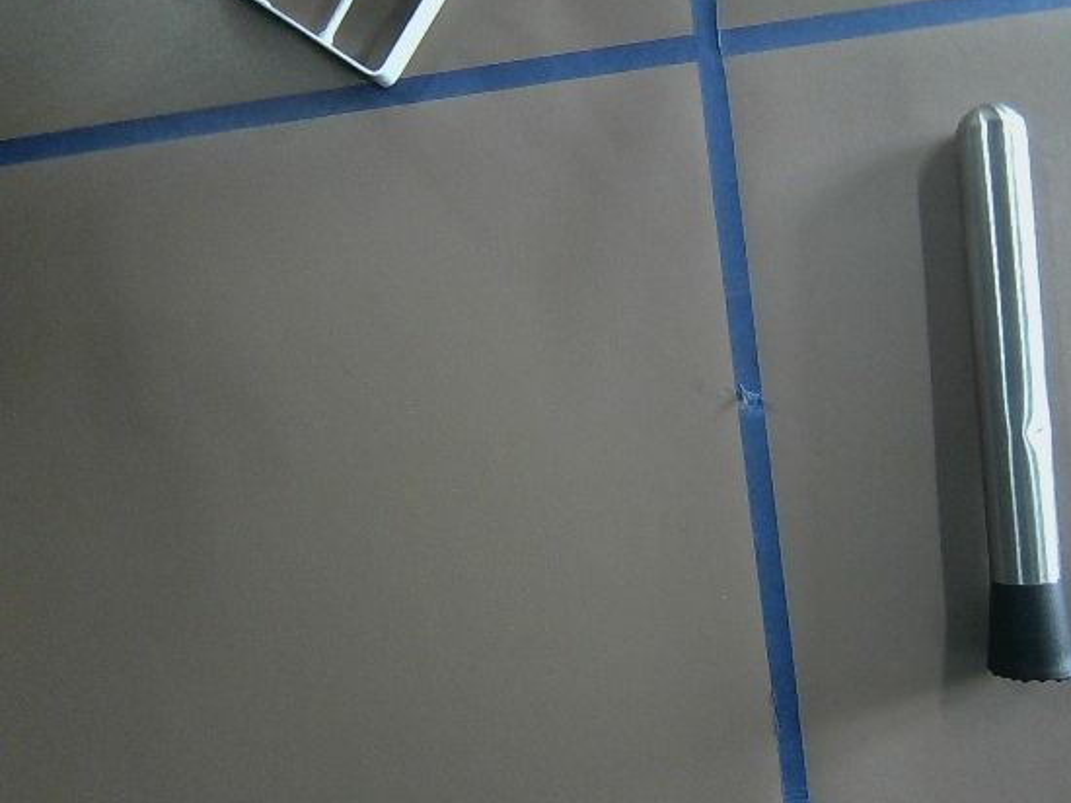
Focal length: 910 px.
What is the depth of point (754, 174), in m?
0.34
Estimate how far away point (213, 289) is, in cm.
35.7
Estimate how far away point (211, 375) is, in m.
0.36
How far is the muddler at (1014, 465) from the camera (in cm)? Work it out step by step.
Actual size ≈ 20.7 cm
Endpoints: (979, 107), (1035, 679)
Size in pixels = sqrt((1035 - 979)^2 + (679 - 107)^2) = 575 px
Depth = focal length * actual size / size in pixels = 910 * 20.7 / 575 = 32.8 cm
